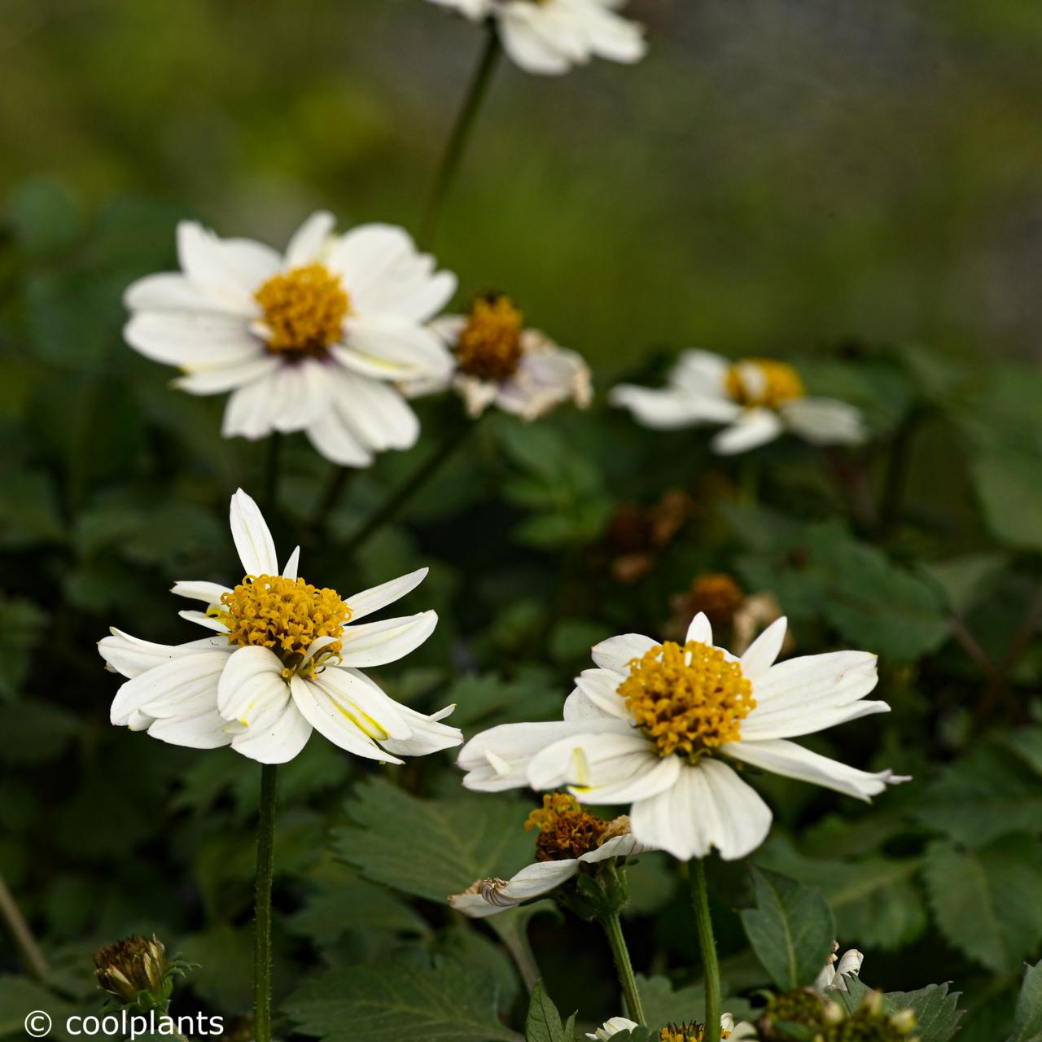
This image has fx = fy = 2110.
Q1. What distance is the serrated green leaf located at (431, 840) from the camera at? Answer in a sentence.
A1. It's about 24.1 cm away.

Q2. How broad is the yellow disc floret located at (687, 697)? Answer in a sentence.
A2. That'd be about 1.2 cm.

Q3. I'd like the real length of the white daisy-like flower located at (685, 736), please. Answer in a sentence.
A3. That's around 4.0 cm.

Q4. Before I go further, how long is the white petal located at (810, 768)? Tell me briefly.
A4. Probably 1.7 cm.

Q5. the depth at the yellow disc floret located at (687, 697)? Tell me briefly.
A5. Looks like 19.5 cm.

